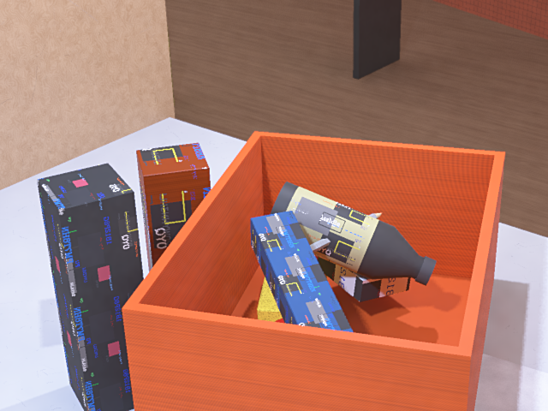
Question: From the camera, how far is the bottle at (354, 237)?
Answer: 103.1 centimeters.

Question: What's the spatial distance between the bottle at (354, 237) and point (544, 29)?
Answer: 385.1 centimeters.

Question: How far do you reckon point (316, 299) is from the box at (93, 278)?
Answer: 20.9 centimeters.

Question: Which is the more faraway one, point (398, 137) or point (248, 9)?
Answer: Point (248, 9).

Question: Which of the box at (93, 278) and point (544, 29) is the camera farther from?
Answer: Point (544, 29).

